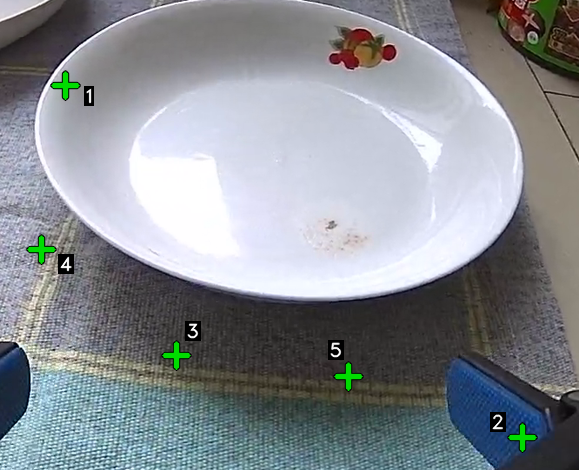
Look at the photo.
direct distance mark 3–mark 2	11.8 cm.
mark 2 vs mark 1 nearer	Mark 2.
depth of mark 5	19.5 cm.
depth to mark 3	19.4 cm.
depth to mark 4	21.5 cm.
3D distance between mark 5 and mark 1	15.0 cm.
